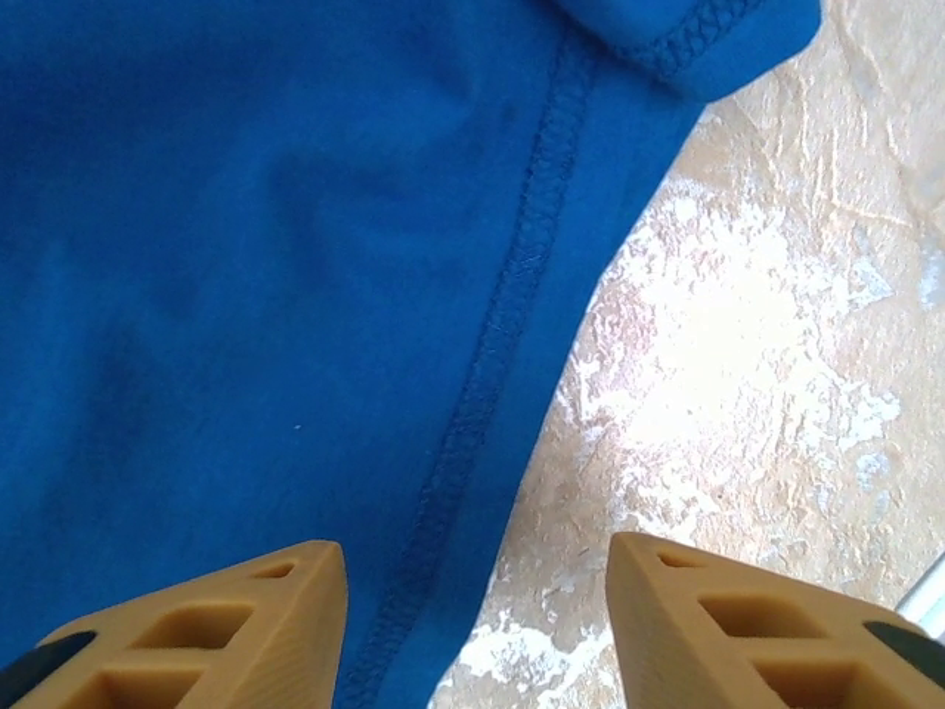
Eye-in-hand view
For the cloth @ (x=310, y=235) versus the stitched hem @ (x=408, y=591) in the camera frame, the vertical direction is up.
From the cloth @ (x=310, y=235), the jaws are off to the right as seen in the photo.
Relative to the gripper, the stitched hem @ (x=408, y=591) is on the left.
